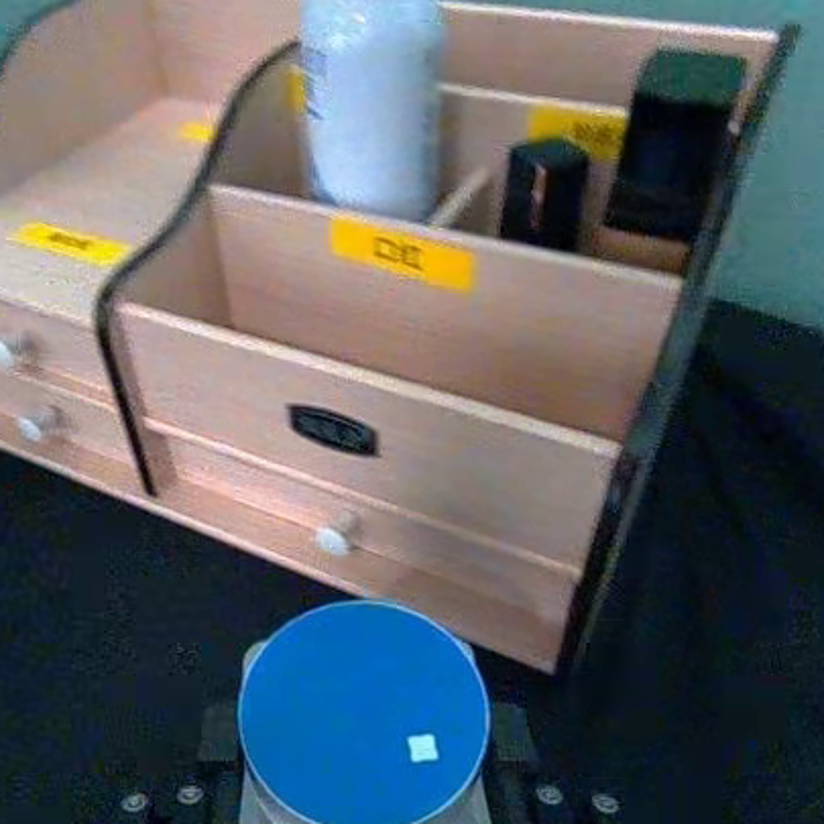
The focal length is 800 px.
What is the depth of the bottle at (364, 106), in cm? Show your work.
Real size ≈ 4.1 cm
Opposite edges: (308, 106), (438, 106)
Size in pixels = 438 − 308 = 130 px
Distance = focal length × real size ÷ size in pixels = 800 × 4.1 ÷ 130 = 25.2 cm
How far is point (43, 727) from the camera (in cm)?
25.3
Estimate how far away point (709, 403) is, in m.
0.335
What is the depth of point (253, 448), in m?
0.267
